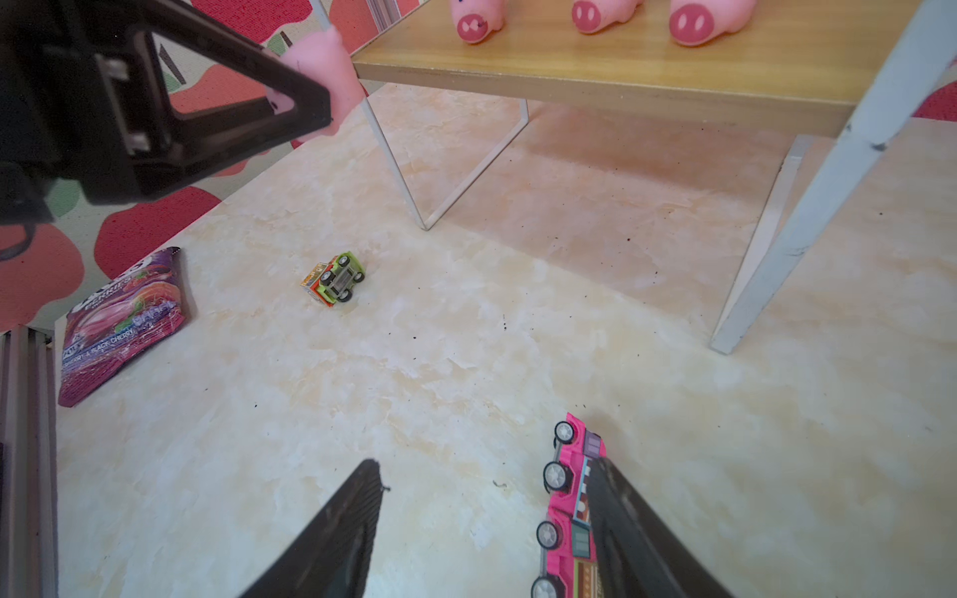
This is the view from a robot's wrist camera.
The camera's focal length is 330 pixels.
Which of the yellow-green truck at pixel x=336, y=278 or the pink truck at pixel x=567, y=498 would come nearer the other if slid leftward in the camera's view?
the pink truck
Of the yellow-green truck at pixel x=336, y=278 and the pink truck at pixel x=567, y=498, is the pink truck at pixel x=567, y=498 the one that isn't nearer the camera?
no
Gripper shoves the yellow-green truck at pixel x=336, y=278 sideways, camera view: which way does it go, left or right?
left
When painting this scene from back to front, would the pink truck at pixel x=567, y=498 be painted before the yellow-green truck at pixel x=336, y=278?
no
